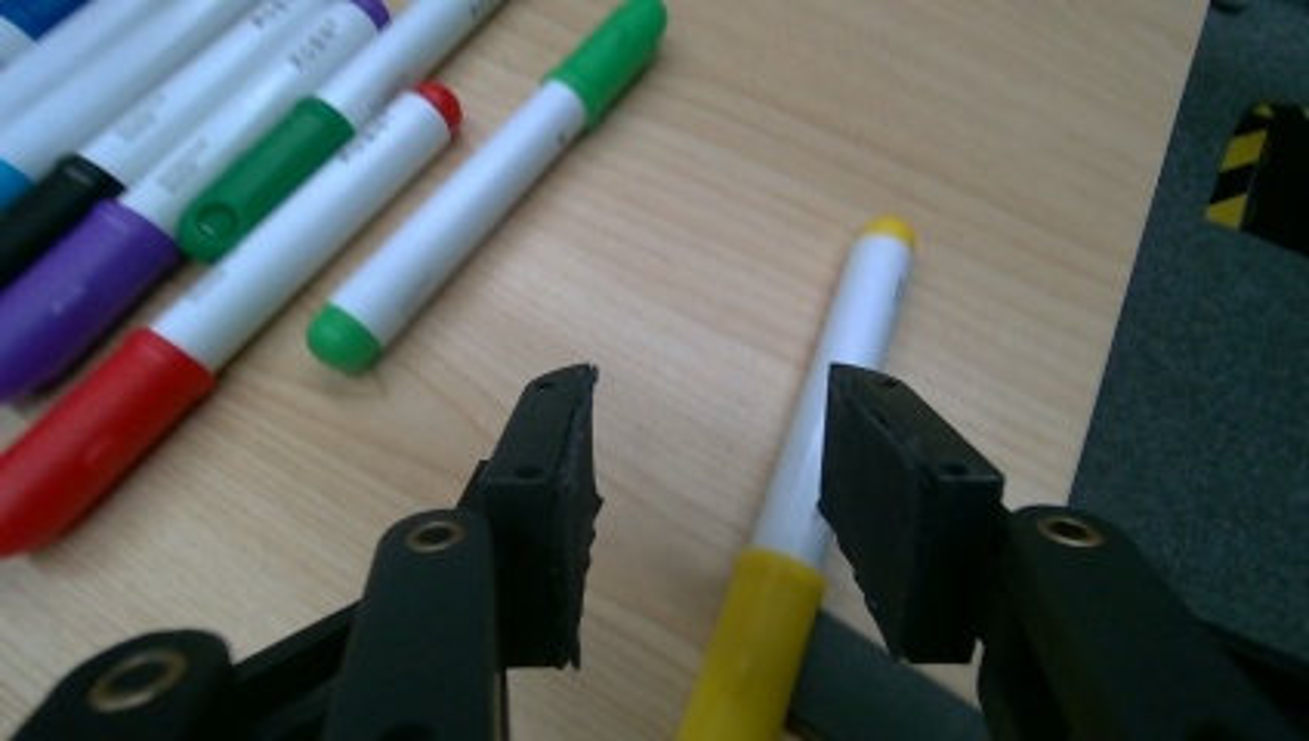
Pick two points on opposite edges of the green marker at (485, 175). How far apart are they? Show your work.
Actual span: about 1.5 cm
Endpoints: (470, 160), (514, 203)
Span in pixels = sqrt((514 - 470)^2 + (203 - 160)^2) = 62 px
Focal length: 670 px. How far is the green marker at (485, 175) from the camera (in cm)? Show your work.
Depth = focal length * actual span / span in pixels = 670 * 1.5 / 62 = 16.2 cm
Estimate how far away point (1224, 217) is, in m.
1.11
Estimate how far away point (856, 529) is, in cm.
8.7
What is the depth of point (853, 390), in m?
0.09
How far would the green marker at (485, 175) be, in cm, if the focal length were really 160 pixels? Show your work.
Depth = focal length * actual span / span in pixels = 160 * 1.5 / 62 = 3.9 cm
